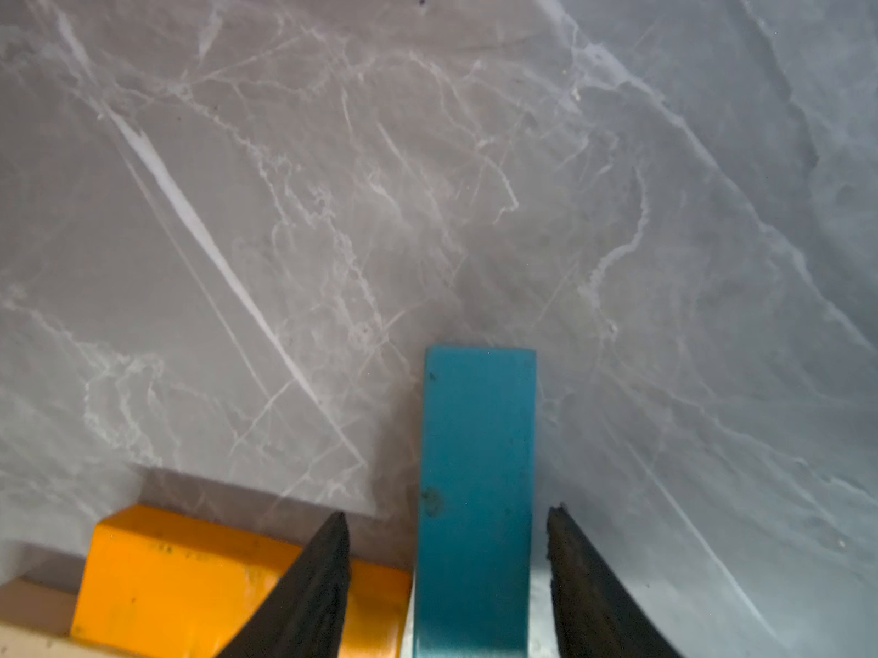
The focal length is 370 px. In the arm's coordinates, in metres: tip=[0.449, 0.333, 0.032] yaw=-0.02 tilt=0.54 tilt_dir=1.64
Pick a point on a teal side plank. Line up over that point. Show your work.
Teal side plank: at (478, 442)
Where the gripper would land: (453, 532)
Error right in the image ≈ 0.007 m
Error up in the image ≈ 0.022 m
Image right, in the arm's axes = (cos(yaw), sin(yaw)) = (cos(-0.02), sin(-0.02)) = (1.000, -0.020)
Image up, in the arm's axes = (-sin(yaw), cos(yaw)) = (0.020, 1.000)
Move = error right · image right + error up · image up = 0.007 · (1.000, -0.020) + 0.022 · (0.020, 1.000) = (0.007, 0.022) m
New position = tip + move = (0.449, 0.333) + (0.007, 0.022) = (0.456, 0.355) m
Length of the move = √(0.007² + 0.022²) = 0.023 m
Lined up before the move (within 0.02 m)? 0.023 ≥ 0.02, so no
